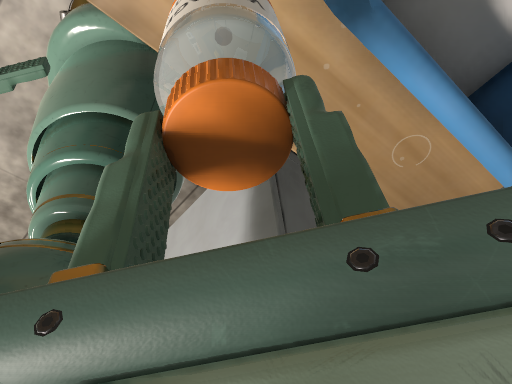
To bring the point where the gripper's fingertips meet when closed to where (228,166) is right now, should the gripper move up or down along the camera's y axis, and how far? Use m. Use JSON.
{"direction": "down", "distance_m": 0.018}

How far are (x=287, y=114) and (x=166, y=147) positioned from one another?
4.3 cm

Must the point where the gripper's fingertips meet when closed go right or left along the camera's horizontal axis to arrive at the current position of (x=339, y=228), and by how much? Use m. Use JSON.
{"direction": "right", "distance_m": 0.024}

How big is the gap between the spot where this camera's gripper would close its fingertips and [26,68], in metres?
0.25

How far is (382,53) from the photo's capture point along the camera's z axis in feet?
0.89

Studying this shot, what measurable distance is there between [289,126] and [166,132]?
0.04m

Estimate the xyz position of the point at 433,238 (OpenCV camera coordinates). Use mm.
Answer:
(27, 7, 60)

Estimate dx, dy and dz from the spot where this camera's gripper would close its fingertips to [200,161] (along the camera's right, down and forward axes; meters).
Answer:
(-0.009, 0.017, -0.007)

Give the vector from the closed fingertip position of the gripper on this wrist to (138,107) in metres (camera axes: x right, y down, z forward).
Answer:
(-0.216, -0.136, 0.631)

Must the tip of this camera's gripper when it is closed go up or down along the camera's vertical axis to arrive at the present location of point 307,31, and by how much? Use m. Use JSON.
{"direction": "up", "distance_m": 0.140}

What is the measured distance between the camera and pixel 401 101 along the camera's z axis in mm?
483

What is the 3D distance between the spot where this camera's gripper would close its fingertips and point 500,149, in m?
0.27

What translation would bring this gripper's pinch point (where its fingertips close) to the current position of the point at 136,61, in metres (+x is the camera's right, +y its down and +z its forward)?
(-0.248, -0.255, 0.726)

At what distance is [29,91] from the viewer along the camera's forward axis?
126.9 cm

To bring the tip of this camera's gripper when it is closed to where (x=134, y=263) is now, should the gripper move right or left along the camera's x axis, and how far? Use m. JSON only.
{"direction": "left", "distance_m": 0.018}

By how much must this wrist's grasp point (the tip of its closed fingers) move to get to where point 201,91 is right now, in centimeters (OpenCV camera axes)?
(-0.6, -0.4, -2.4)

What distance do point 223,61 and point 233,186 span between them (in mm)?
45

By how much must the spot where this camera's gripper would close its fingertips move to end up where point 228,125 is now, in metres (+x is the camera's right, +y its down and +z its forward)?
(0.001, 0.005, -0.015)

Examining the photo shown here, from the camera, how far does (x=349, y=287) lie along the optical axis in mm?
57

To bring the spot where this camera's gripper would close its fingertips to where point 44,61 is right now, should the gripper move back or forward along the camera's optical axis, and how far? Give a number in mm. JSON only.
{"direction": "forward", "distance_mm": 173}
